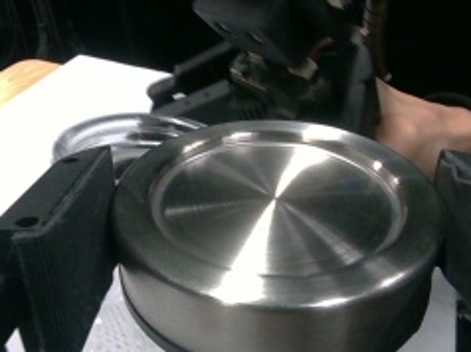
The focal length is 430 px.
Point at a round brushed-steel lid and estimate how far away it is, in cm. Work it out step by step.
Pixel: (278, 230)
Endpoints: (121, 252), (436, 252)
Size in the image = 436 - 121 = 315 px
Physical size ≈ 6.6 cm
Depth = focal length · physical size / size in the image = 430 · 6.6 / 315 = 9.0 cm
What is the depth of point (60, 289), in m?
0.08
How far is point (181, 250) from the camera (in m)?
0.09
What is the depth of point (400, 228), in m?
0.10
